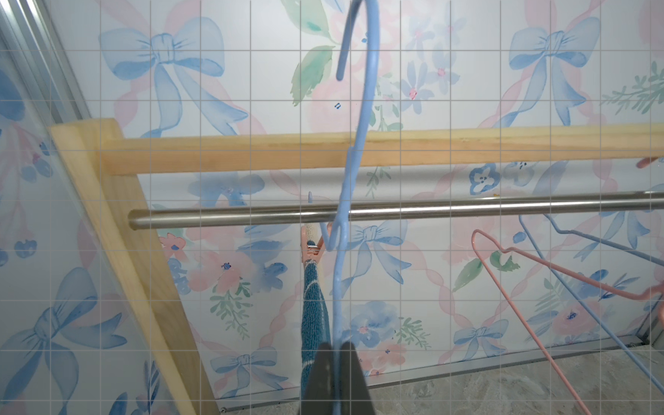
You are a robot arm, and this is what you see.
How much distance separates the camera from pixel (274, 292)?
50.0 cm
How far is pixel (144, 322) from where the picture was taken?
15.1 cm
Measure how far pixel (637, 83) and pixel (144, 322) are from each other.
73.2 cm
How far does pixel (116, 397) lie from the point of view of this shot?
38.7 cm
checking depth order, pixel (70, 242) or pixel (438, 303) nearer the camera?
pixel (70, 242)
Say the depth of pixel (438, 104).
40.0 cm
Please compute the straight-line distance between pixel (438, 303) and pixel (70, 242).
64.5 cm
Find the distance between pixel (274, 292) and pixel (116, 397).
26.4 cm
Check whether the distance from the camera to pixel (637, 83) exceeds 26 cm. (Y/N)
Y
